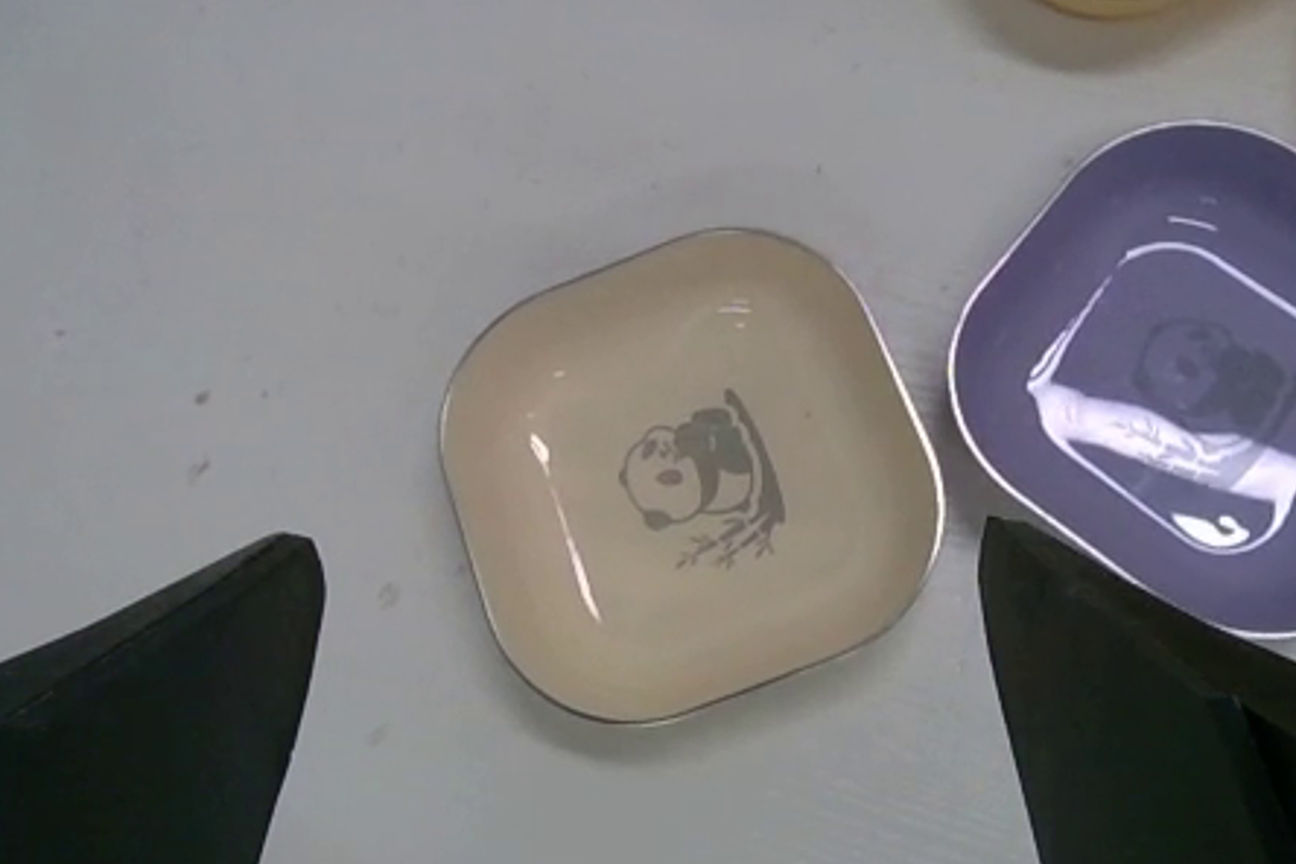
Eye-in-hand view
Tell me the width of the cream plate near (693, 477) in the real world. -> 5.8 inches
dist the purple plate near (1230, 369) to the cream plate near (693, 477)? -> 7.0 inches
